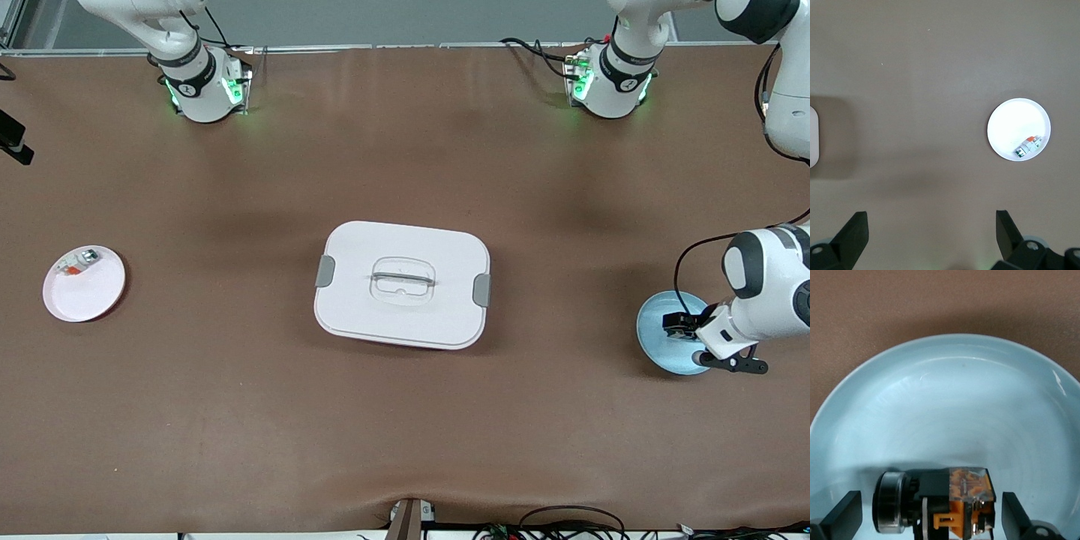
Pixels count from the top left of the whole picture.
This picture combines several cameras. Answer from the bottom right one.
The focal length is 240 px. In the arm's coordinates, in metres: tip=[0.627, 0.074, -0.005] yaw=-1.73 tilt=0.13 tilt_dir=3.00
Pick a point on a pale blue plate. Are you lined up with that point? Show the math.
Pale blue plate: pixel (957, 387)
Spot straight below the gripper: (931, 504)
Error right in the picture ≈ 0.017 m
Error up in the picture ≈ 0.081 m
Picture right, in the arm's axes = (cos(yaw), sin(yaw)) = (cos(-1.73), sin(-1.73)) = (-0.159, -0.987)
Picture up, in the arm's axes = (-sin(yaw), cos(yaw)) = (0.987, -0.159)
Move = error right · picture right + error up · picture up = 0.017 · (-0.159, -0.987) + 0.081 · (0.987, -0.159) = (0.077, -0.030) m
Target = tip + move = (0.627, 0.074) + (0.077, -0.030) = (0.704, 0.044) m
Distance to move = √(0.077² + (-0.030)²) = 0.083 m
Lined up (within 0.02 m)? 0.083 ≥ 0.02, so no
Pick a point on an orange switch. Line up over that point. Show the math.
Orange switch: pixel (945, 507)
Spot straight below the gripper: (931, 504)
Error right in the picture ≈ 0.010 m
Error up in the picture ≈ 0.021 m
Picture right, in the arm's axes = (cos(yaw), sin(yaw)) = (cos(-1.73), sin(-1.73)) = (-0.159, -0.987)
Picture up, in the arm's axes = (-sin(yaw), cos(yaw)) = (0.987, -0.159)
Move = error right · picture right + error up · picture up = 0.010 · (-0.159, -0.987) + 0.021 · (0.987, -0.159) = (0.019, -0.013) m
Target = tip + move = (0.627, 0.074) + (0.019, -0.013) = (0.646, 0.061) m
Distance to move = √(0.019² + (-0.013)²) = 0.023 m
Lined up before moving (within 0.02 m)? 0.023 ≥ 0.02, so no
